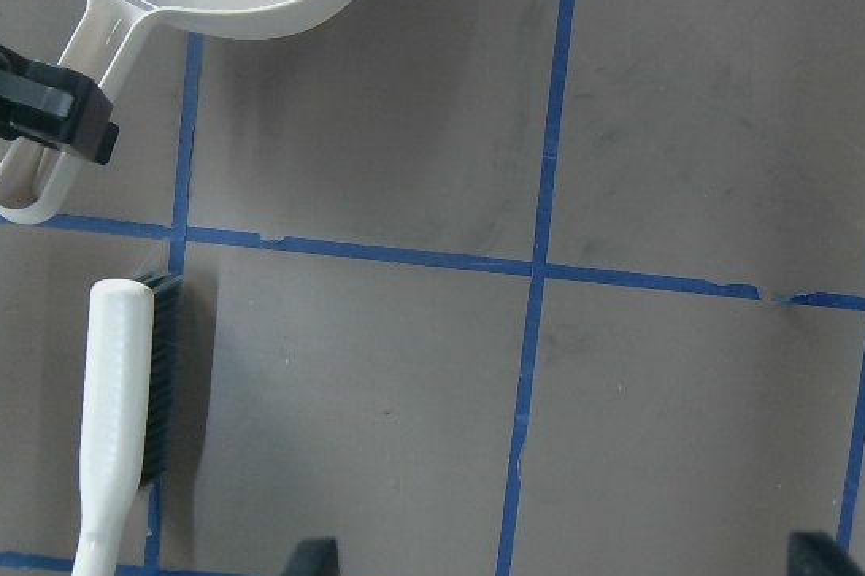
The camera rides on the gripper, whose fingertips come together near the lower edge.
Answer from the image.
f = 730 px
The scene depth at the brush handle located at (118, 349) is 44.2 cm.
The left-right offset of the brush handle located at (118, 349) with respect to the end effector is 24.7 cm left.
